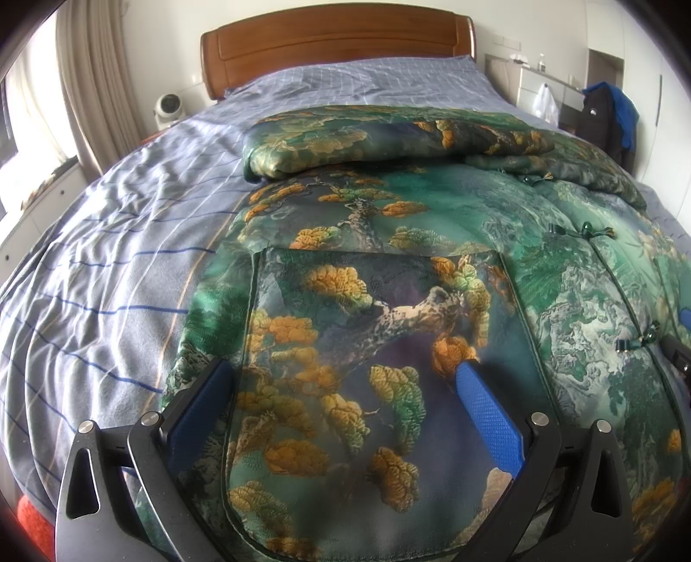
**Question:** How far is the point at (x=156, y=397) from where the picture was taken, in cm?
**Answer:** 11.2 centimetres

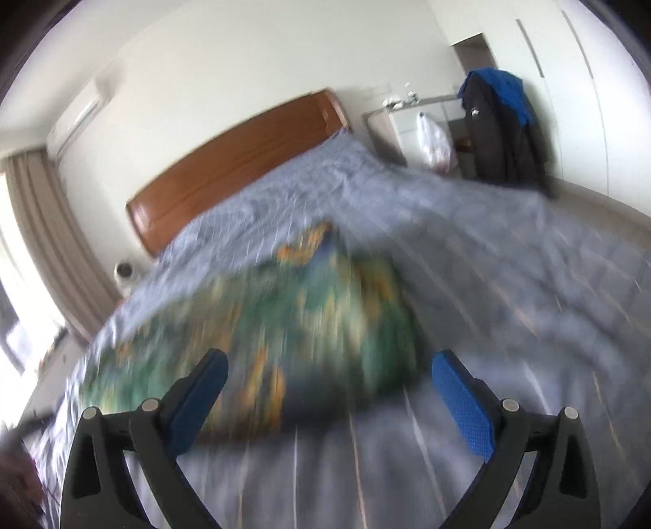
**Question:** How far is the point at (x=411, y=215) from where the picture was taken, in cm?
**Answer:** 43.0 centimetres

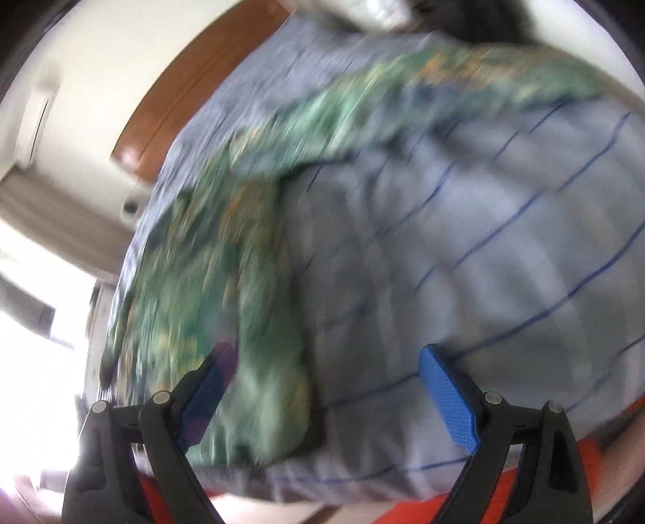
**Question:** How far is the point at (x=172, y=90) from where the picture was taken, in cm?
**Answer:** 114.1 centimetres

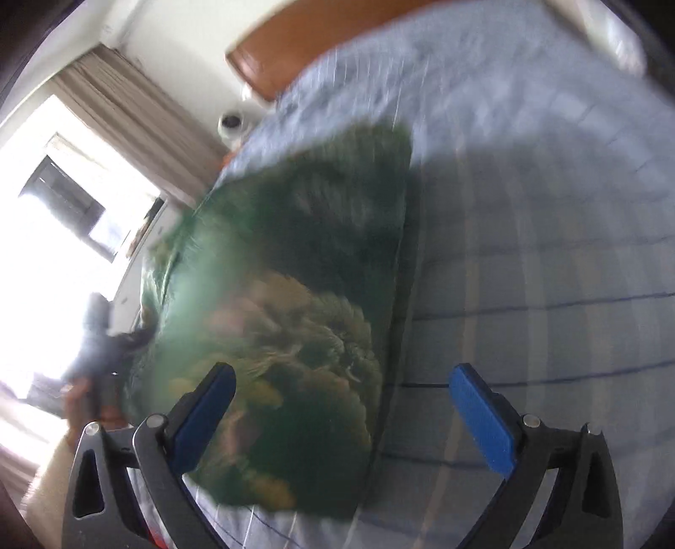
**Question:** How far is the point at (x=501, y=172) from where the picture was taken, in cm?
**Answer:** 20.3 centimetres

